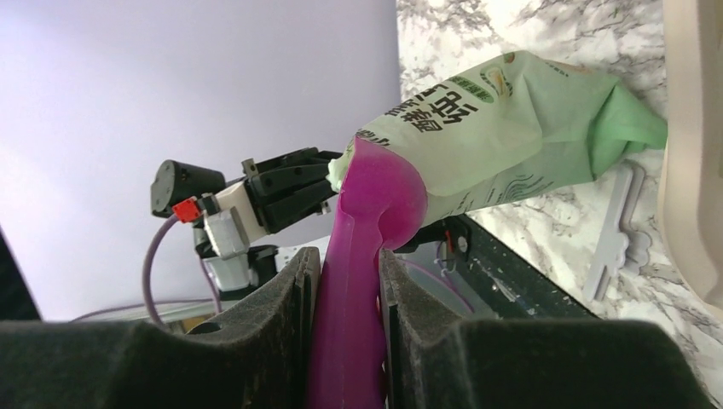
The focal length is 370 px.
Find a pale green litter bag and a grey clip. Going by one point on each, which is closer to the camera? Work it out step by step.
Pale green litter bag: at (518, 129), depth ≈ 27.1 cm
Grey clip: at (623, 243), depth ≈ 31.1 cm
Depths: 27.1 < 31.1
Closer to the camera: pale green litter bag
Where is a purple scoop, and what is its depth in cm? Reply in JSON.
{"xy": [383, 195], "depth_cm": 18.3}
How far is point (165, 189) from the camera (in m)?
0.385
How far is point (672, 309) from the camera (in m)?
0.303
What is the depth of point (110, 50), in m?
0.736
